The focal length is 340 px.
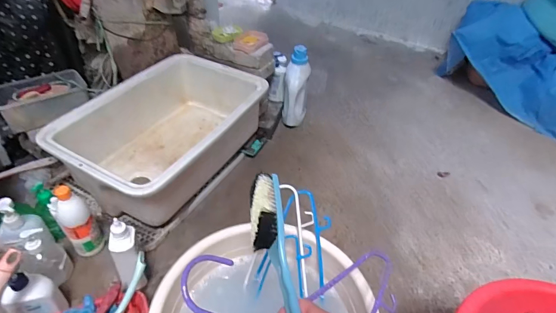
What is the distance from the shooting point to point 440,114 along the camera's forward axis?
4.739 feet

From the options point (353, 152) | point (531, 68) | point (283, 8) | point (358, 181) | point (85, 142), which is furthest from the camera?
point (283, 8)

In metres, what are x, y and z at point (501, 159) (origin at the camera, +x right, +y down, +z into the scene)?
(0.813, 0.012, 1.240)

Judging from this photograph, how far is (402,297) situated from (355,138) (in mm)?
630

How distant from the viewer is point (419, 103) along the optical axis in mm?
1490

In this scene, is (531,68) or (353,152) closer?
(353,152)

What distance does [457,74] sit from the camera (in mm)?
1687

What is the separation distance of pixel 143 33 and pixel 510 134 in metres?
1.429

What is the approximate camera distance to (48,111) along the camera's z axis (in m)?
1.001

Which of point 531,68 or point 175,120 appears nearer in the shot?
point 175,120

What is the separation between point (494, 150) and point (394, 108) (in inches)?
15.86

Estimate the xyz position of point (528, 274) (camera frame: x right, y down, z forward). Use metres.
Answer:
(0.683, 0.321, 0.928)

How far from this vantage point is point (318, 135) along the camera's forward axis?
4.346 ft

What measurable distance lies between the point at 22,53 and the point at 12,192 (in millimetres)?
404

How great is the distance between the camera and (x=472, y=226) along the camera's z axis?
1.025 meters

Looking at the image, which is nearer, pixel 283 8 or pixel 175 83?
pixel 175 83

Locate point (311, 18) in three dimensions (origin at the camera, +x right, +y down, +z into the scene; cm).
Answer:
(21.1, -86.5, 213.4)

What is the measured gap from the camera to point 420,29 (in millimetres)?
1916

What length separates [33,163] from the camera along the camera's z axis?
2.963 ft

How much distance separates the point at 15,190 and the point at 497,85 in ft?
6.172

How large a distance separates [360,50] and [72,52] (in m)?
1.345

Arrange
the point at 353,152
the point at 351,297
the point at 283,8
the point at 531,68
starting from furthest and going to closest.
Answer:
the point at 283,8 → the point at 531,68 → the point at 353,152 → the point at 351,297

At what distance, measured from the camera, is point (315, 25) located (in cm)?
209.9
